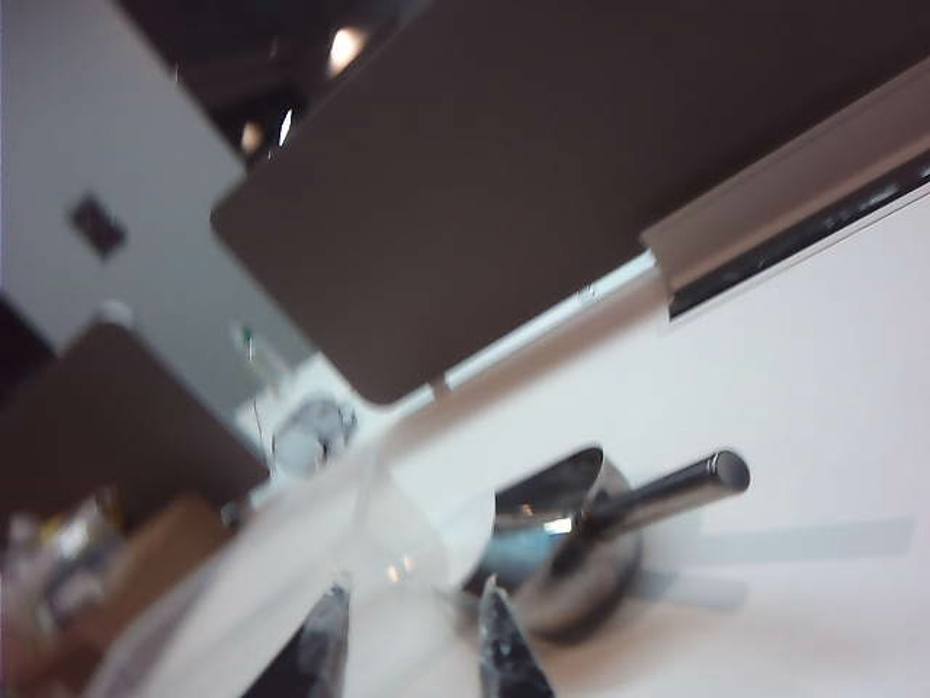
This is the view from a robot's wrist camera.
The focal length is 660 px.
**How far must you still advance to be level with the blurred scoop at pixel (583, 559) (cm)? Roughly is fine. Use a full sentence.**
The fingertips would draw even with the blurred scoop at pixel (583, 559) after a forward move of 18 cm.

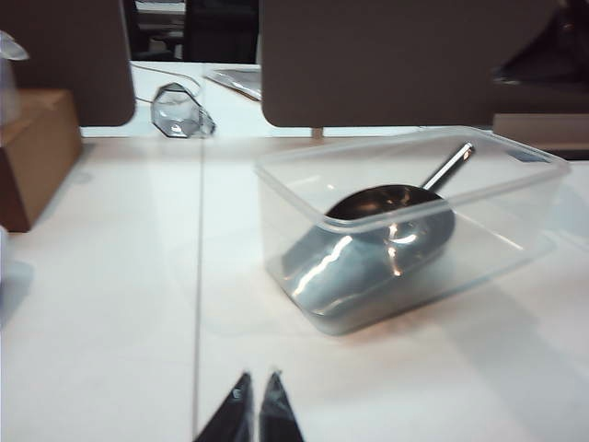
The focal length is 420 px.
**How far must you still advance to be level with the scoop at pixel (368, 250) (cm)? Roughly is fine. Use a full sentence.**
The fingertips would draw even with the scoop at pixel (368, 250) after a forward move of 19 cm.

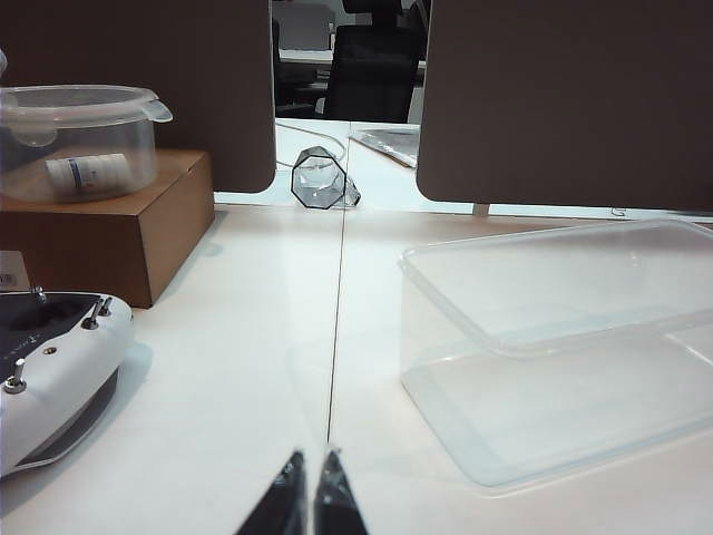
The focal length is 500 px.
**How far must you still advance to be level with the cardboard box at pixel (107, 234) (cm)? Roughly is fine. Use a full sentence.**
The fingertips would draw even with the cardboard box at pixel (107, 234) after a forward move of 35 cm.

